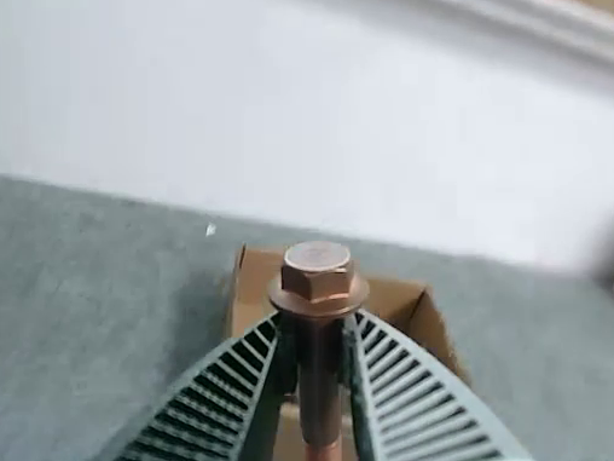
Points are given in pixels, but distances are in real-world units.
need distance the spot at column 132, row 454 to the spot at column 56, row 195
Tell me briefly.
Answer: 453 mm
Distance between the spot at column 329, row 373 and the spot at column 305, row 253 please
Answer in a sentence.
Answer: My estimate is 28 mm.
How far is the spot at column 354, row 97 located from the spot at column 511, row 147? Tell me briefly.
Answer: Looks like 178 mm.
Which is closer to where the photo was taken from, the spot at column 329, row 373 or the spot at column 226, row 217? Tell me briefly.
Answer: the spot at column 329, row 373
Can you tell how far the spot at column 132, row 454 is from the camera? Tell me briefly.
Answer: 85 mm from the camera.
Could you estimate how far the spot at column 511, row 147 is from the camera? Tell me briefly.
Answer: Around 554 mm.
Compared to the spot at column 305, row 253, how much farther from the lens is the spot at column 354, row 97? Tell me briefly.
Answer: Just about 379 mm.
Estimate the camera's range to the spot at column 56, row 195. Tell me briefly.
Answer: Around 490 mm.
